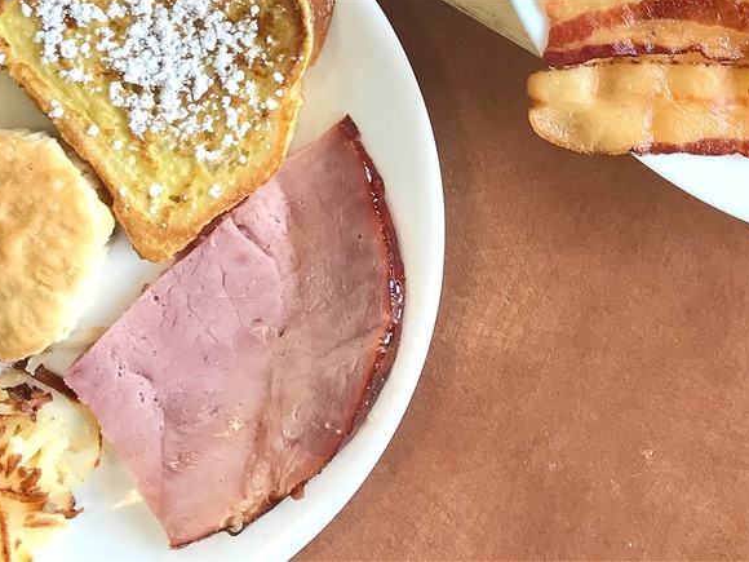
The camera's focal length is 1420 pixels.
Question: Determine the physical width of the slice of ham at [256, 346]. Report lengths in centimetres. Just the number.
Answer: 7.7

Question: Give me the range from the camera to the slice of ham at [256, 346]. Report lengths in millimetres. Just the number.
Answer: 452

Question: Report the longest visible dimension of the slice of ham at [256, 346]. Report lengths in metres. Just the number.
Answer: 0.130

